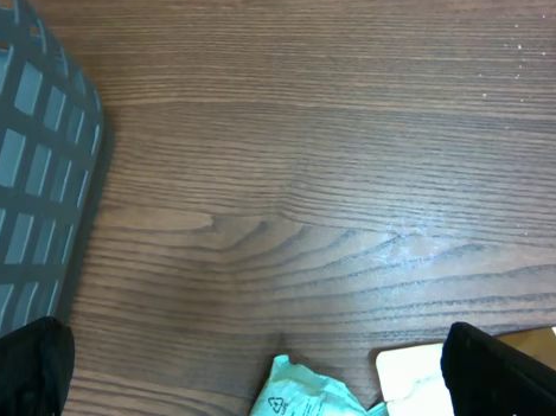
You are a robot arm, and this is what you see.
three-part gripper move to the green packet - Right 0.030 m, down 0.135 m, forward 0.089 m.
